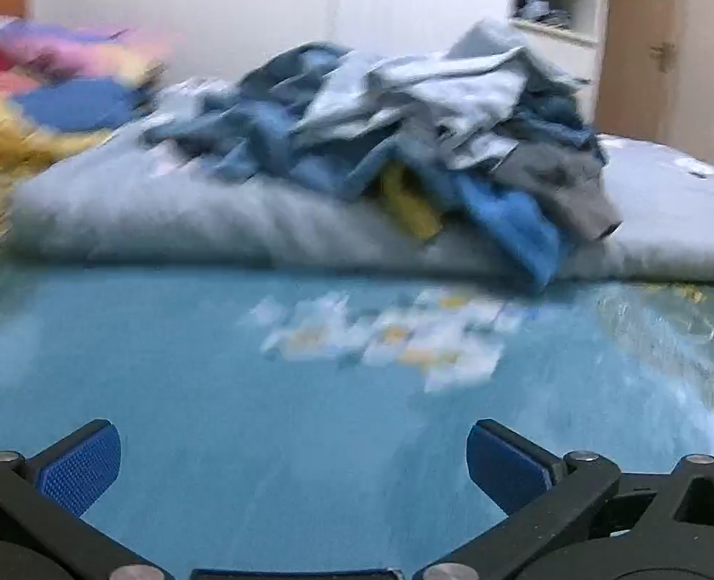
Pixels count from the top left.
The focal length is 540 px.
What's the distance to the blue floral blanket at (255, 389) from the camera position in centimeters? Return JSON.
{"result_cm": 31.6}

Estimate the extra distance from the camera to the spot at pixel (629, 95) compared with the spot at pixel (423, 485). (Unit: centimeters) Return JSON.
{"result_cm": 271.0}

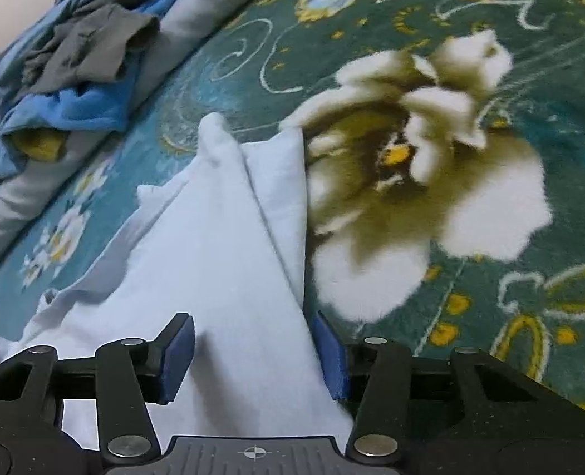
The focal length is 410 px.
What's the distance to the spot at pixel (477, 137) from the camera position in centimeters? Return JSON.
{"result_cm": 16.4}

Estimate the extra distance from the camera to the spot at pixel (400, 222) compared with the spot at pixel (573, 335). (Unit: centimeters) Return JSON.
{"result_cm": 6.1}

